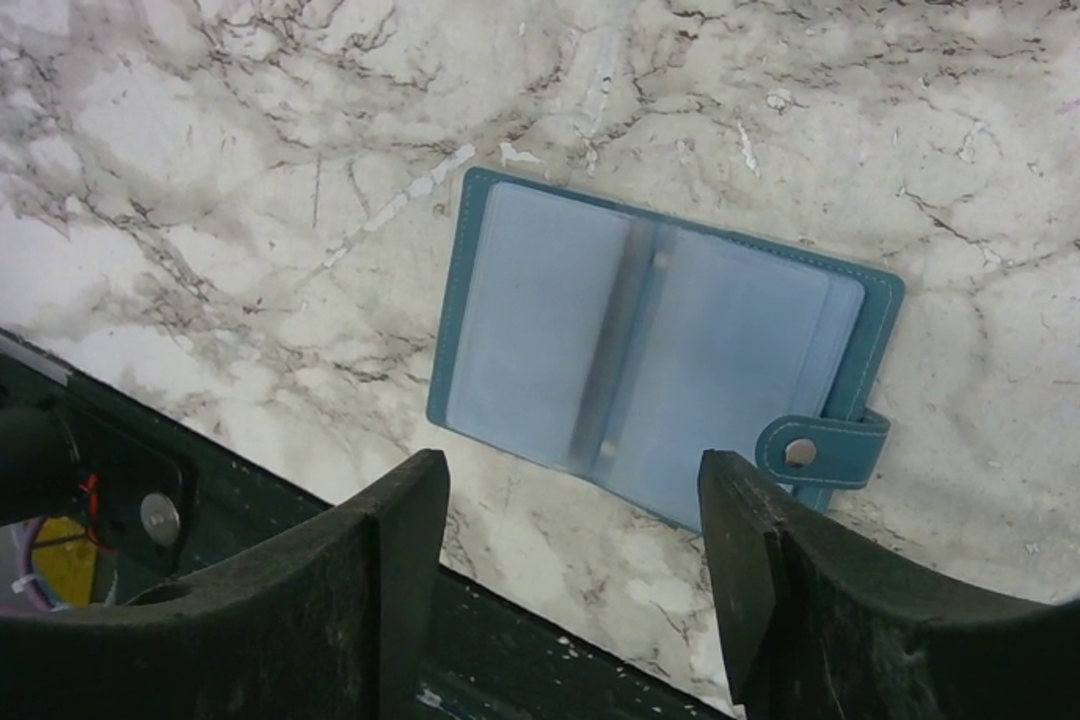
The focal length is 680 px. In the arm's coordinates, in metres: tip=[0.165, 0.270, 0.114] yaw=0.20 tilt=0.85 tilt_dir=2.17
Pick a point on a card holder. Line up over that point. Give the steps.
Card holder: at (653, 336)
Where the gripper would land: (691, 407)
Error right in the image: about -0.013 m
Error up in the image: about 0.024 m
Image right, in the arm's axes = (cos(yaw), sin(yaw)) = (cos(0.20), sin(0.20)) = (0.980, 0.199)
Image up, in the arm's axes = (-sin(yaw), cos(yaw)) = (-0.199, 0.980)
Move = error right * image right + error up * image up = -0.013 * (0.980, 0.199) + 0.024 * (-0.199, 0.980) = (-0.018, 0.021) m
Goal = tip + move = (0.165, 0.270) + (-0.018, 0.021) = (0.147, 0.291) m
Length of the move = sqrt((-0.018)^2 + 0.021^2) = 0.028 m
Lined up to begin with (within 0.02 m)? 0.028 >= 0.02, so no
